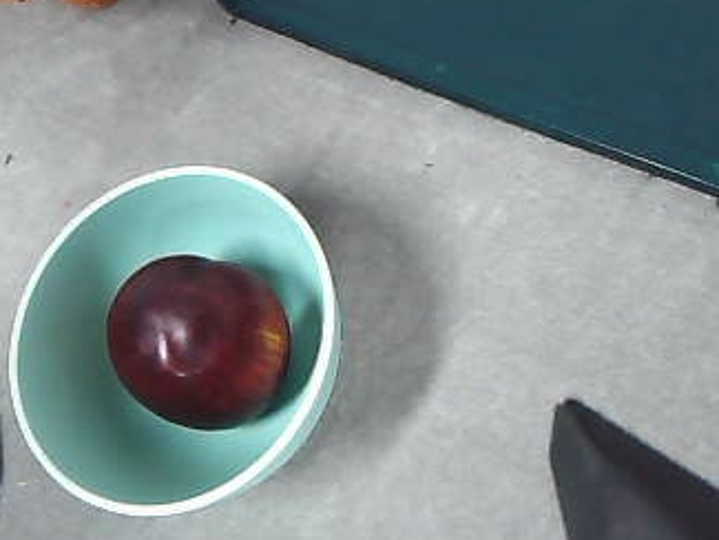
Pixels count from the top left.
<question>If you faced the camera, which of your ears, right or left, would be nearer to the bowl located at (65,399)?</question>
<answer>Right</answer>
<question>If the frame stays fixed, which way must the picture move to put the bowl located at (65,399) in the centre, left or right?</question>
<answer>Right</answer>
